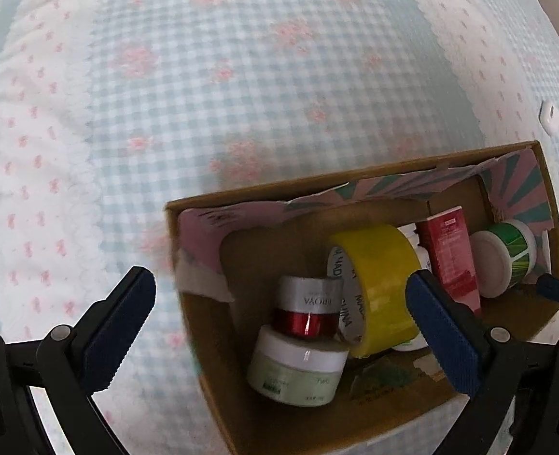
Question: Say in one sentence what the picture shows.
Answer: A robot gripper is positioned over an open cardboard box of small jars, a yellow roll and a red carton, resting on a floral fabric.

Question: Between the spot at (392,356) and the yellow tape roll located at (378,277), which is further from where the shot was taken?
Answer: The spot at (392,356).

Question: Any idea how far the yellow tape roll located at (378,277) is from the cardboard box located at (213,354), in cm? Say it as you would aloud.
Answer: Eleven centimetres.

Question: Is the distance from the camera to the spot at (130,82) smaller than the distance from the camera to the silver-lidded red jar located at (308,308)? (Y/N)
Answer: N.

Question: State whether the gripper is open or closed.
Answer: The gripper is open.

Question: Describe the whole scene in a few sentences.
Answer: An open cardboard box sits on a patchwork-style floral fabric in pale blue, white and pink. Inside are a yellow roll that looks like tape, a small red jar with a silver lid, a white-lidded jar, a red carton and other containers. Dark gripper fingers reach in from the lower left and right.

